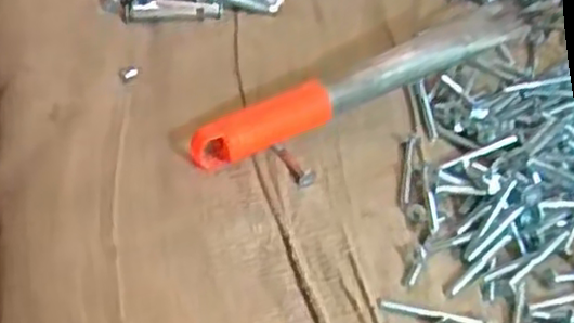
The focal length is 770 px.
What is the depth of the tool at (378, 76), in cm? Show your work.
Edge pixels: (190, 155), (519, 14)
Real span across the line of sight ≈ 22.3 cm
Span in pixels = √((519 - 190)² + (155 - 14)²) = 358 px
Depth = focal length · real span / span in pixels = 770 · 22.3 / 358 = 48.0 cm
